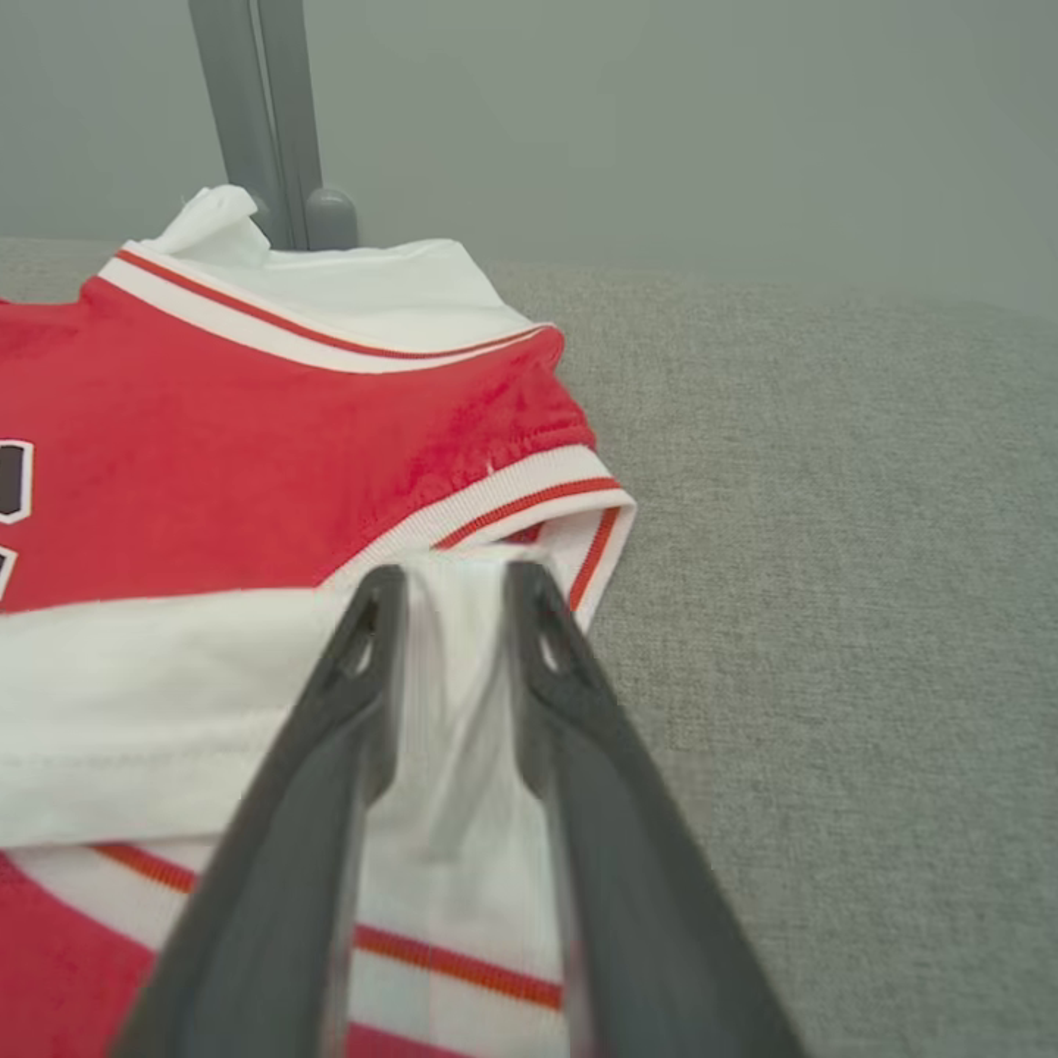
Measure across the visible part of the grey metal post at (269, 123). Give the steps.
Physical size ≈ 6.8 cm
Edges: (218, 137), (314, 112)
Size in pixels = √((314 − 218)² + (137 − 112)²) = 99 px
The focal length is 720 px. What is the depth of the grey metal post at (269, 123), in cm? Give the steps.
Depth = focal length × physical size ÷ size in pixels = 720 × 6.8 ÷ 99 = 49.5 cm
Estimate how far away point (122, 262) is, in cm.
22.6
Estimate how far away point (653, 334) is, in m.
0.24
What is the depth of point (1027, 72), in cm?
43.1
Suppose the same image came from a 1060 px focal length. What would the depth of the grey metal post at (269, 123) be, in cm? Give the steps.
Depth = focal length × physical size ÷ size in pixels = 1060 × 6.8 ÷ 99 = 72.8 cm
